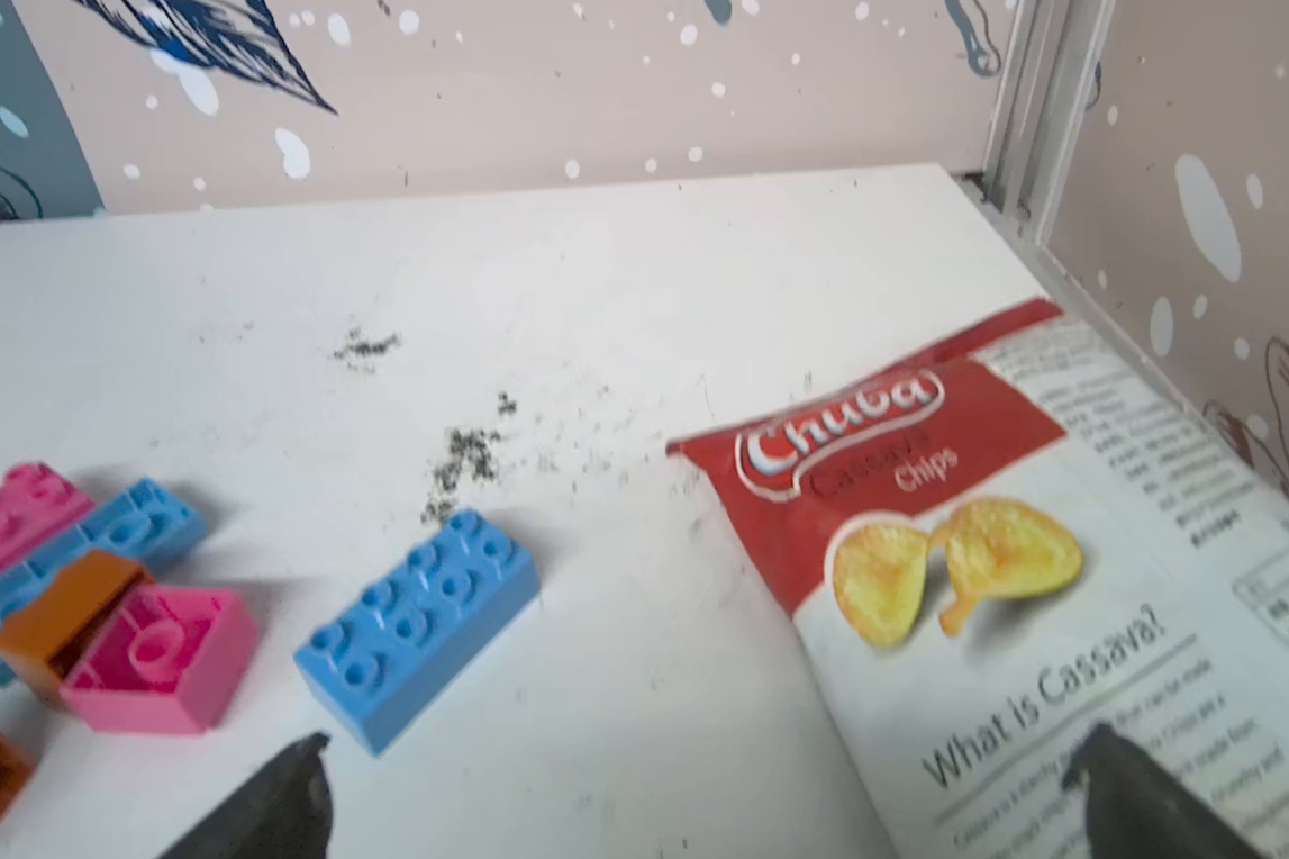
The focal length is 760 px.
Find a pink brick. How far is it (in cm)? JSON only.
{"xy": [155, 675], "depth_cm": 21.0}
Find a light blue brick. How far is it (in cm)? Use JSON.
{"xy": [141, 525], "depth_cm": 26.1}
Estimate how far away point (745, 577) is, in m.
0.257
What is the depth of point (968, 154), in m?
0.511
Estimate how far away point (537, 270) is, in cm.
39.8
